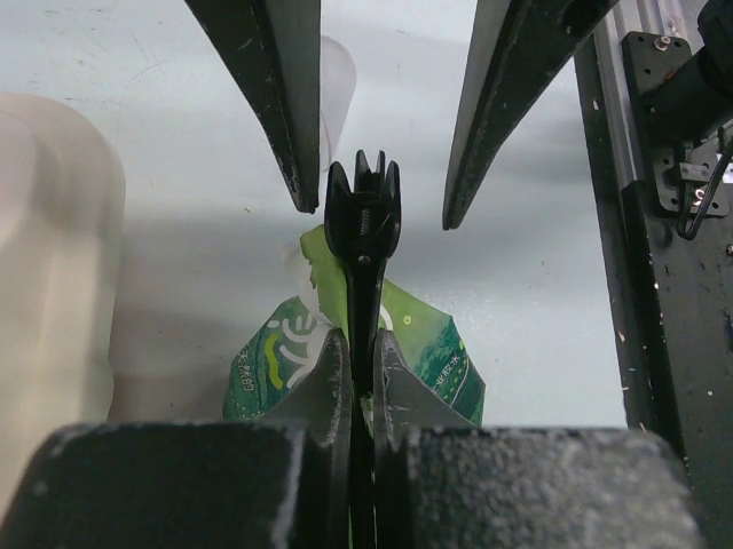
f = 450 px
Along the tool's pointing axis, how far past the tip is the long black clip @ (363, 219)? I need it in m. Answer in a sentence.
Along the tool axis, the long black clip @ (363, 219) sits beyond the tool tip by 0.028 m.

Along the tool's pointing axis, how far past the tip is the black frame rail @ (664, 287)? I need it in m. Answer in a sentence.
Along the tool axis, the black frame rail @ (664, 287) sits beyond the tool tip by 0.146 m.

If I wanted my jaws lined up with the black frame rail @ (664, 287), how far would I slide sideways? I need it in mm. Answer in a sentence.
The side-to-side move that centers the gripper on the black frame rail @ (664, 287) is 247 mm right.

